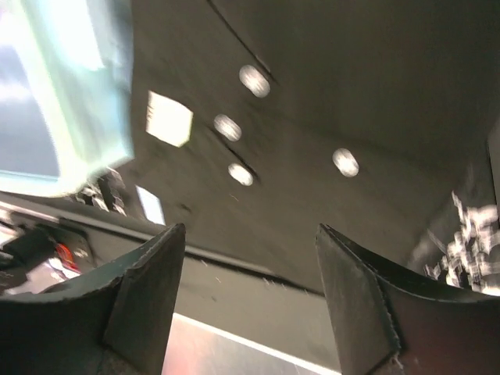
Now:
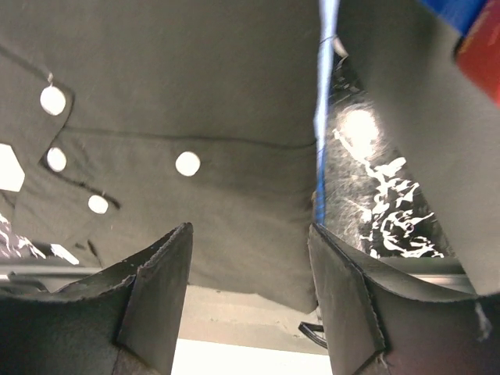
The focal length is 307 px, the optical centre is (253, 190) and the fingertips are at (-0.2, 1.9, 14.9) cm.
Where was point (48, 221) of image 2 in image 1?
[181, 175]
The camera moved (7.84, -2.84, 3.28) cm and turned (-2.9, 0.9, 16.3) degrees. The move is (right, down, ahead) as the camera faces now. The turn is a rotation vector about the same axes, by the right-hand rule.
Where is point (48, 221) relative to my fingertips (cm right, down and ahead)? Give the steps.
Match in image 1: (181, 175)
Lens distortion: small
Without the rotation = (181, 175) rotated by (2.9, -0.9, -16.3) degrees = (172, 181)
Shift in x = 172 - 48 = 124 px
Pixels from centre = 172 - 253 = -81 px
Depth = (focal length * move right - pixels from centre * move ahead) / shift = (307 * 7.84 - (-81) * 3.28) / 124 = (2406.88 - (-265.68)) / 124 = 2672.56 / 124 = 21.6 cm
Right of the camera: about -14.6 cm
Down from the camera: about 2.2 cm
Offset = (right, down, depth) - fingertips = (-14.6, 2.2, 21.6) - (-0.2, 1.9, 14.9) = (-14.4, 0.3, 6.7) cm
Is that point where the fingertips would close? no
